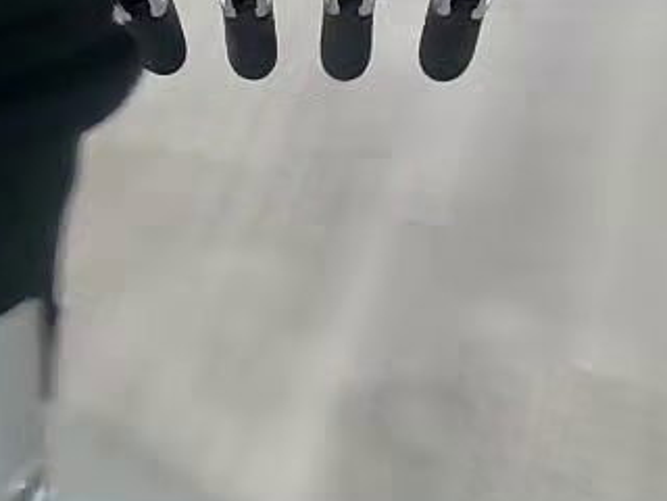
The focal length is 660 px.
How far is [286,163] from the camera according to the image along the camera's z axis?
909mm

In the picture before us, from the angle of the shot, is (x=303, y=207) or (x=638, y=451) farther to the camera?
(x=303, y=207)

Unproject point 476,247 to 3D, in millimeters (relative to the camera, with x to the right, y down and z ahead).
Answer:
(158, -5, 753)

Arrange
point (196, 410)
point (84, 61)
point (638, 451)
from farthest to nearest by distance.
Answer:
point (196, 410)
point (638, 451)
point (84, 61)

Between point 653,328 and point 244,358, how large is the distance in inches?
17.73

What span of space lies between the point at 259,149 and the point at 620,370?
21.32 inches

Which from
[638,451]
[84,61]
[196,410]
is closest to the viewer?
[84,61]

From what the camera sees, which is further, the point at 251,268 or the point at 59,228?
the point at 251,268

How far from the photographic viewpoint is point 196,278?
0.900 metres

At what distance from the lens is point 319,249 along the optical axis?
833 mm

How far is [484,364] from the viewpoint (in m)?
0.703

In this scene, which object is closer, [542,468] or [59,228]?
[59,228]

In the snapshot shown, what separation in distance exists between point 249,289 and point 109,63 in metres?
0.803

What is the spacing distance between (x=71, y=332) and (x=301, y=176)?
0.415 m

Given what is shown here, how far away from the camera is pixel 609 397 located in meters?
0.652

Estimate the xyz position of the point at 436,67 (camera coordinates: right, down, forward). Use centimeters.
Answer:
(3.0, -5.3, 19.2)

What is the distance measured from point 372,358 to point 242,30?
0.608m

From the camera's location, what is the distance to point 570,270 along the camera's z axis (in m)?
0.707

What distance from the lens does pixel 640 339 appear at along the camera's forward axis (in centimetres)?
66.1

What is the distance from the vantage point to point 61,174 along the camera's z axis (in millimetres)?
64

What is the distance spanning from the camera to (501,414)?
67.9cm

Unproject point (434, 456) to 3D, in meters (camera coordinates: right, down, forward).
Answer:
(0.100, 0.207, 0.687)

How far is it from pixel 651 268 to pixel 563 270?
0.263 feet
